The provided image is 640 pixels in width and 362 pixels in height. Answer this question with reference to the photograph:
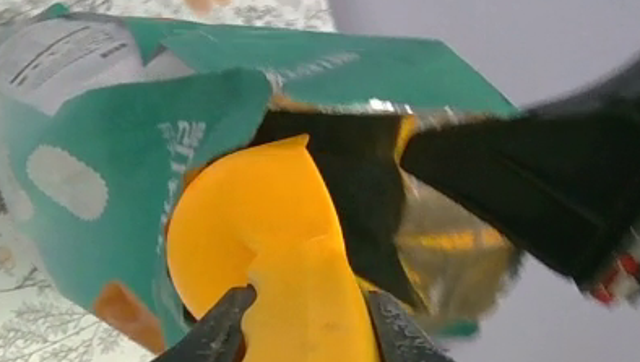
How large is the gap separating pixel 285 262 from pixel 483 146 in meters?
0.136

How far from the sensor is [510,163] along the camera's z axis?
0.264m

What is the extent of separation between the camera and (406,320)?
0.394ft

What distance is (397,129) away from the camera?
0.270 metres

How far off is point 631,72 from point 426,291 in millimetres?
114

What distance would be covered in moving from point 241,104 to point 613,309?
705 millimetres

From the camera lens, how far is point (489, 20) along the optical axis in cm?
83.1

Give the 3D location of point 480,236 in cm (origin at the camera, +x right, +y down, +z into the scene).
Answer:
(6.5, 2.3, 28.5)

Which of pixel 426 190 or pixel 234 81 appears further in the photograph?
pixel 426 190

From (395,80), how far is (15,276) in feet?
1.102

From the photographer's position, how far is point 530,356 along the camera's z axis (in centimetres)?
87.2

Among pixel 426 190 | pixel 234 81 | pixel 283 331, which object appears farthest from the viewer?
pixel 426 190

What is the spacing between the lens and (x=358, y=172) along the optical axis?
0.276m

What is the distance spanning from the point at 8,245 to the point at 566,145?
1.256 ft

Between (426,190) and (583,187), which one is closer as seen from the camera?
(583,187)

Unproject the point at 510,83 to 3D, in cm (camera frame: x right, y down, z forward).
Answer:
(22.5, -11.4, 83.0)

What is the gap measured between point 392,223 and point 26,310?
31.3 centimetres

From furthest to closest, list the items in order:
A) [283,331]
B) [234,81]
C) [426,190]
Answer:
1. [426,190]
2. [234,81]
3. [283,331]

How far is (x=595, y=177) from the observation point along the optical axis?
0.255 metres

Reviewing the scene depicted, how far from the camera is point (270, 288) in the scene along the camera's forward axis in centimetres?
13.5

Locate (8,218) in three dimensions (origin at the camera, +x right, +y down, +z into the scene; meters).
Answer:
(-0.217, 0.026, 0.485)

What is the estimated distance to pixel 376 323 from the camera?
0.117 metres
